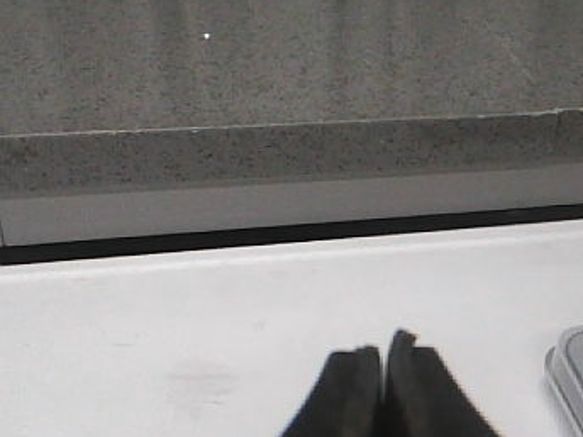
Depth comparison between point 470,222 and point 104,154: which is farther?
point 470,222

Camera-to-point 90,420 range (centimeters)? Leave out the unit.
45.8

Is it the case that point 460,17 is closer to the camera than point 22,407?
No

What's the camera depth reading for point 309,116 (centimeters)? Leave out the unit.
54.7

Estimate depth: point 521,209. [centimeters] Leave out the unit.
61.6

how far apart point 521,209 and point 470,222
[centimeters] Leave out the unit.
4.1

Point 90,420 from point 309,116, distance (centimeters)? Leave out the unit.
22.8

